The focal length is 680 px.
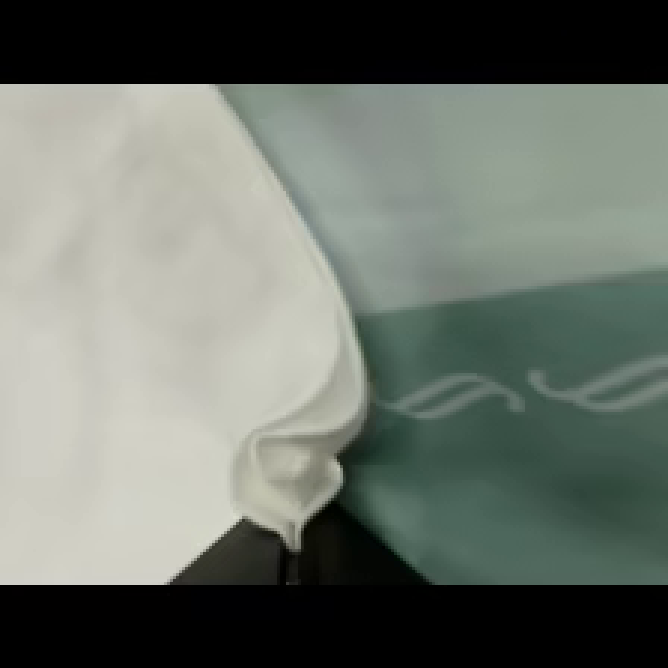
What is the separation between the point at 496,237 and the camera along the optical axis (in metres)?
0.12

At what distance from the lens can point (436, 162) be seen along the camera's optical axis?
0.382 feet

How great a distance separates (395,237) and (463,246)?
0.01 meters

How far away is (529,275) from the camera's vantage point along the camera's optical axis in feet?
0.39

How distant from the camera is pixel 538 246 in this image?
0.377 feet

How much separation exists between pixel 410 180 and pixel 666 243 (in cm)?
4.2

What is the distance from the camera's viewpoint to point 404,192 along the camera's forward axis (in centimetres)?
12.2

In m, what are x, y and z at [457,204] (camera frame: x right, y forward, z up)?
(0.029, 0.118, 0.029)

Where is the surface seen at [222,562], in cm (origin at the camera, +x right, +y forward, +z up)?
(-1.4, 13.7, -3.8)

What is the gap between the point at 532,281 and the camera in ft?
0.39

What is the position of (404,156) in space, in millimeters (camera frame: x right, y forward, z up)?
(20, 119, 37)

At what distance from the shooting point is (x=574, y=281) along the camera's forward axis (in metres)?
0.12

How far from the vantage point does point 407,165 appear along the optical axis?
4.70 inches

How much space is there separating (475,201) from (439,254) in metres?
0.01

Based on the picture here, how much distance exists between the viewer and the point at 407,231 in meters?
0.13
